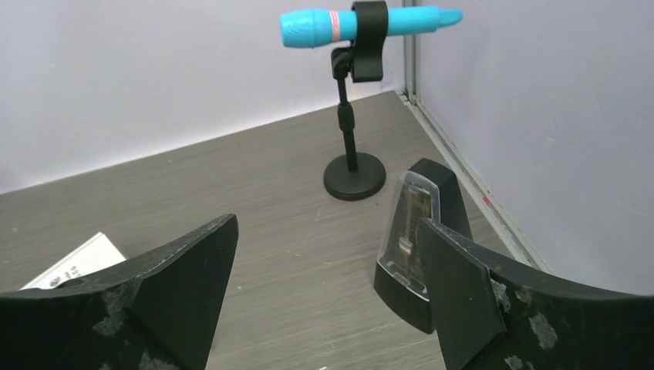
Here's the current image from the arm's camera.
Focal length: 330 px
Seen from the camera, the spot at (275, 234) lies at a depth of 537 millimeters.
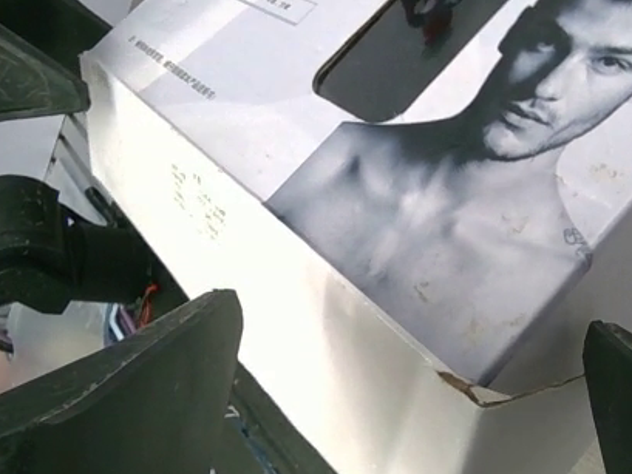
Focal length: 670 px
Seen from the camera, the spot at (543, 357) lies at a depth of 136 millimeters.
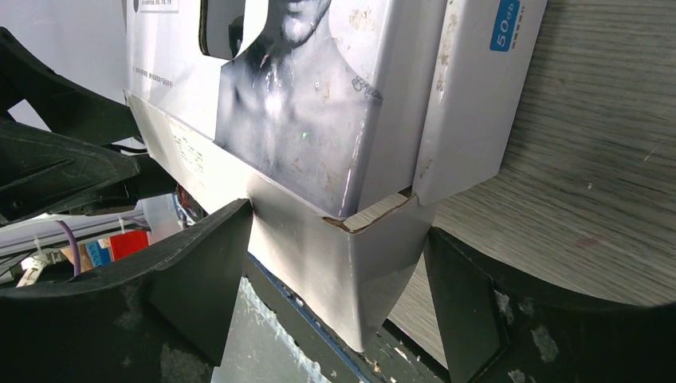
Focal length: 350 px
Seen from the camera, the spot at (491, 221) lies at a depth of 165 millimeters.
